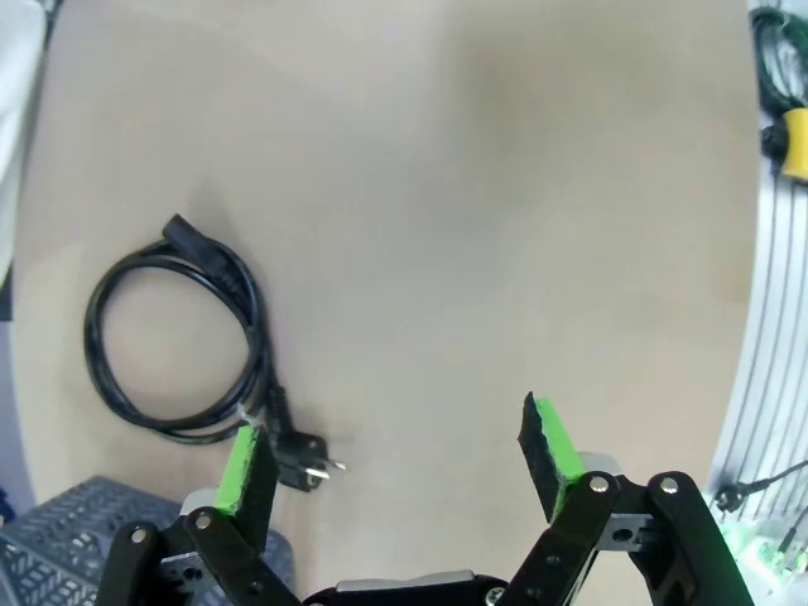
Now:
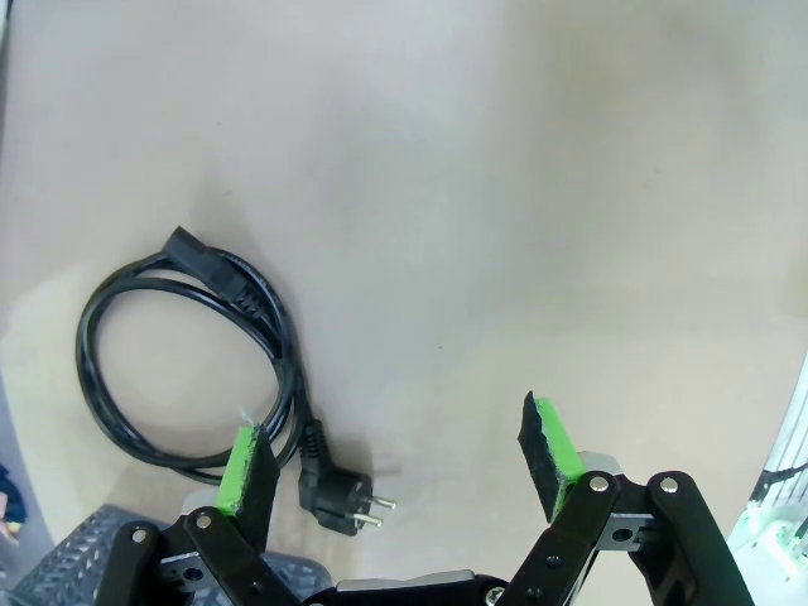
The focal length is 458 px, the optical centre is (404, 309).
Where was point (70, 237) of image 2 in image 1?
[87, 226]
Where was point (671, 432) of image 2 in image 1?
[608, 410]
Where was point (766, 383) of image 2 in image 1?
[707, 366]
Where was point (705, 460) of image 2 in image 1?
[649, 442]
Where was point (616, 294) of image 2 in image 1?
[541, 275]
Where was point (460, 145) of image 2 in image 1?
[401, 151]
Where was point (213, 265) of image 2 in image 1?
[201, 245]
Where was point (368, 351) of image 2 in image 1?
[324, 323]
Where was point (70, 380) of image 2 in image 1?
[74, 352]
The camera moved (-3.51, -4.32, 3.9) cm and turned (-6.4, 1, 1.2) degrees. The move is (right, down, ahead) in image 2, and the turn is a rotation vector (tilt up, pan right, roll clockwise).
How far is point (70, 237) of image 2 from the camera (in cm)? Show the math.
In image 1: (87, 226)
Lens distortion: too large to triangulate
Depth by eye ~ 23.2 cm
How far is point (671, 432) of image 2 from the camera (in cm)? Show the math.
In image 1: (608, 410)
Lens distortion: too large to triangulate
Depth by eye ~ 24.2 cm
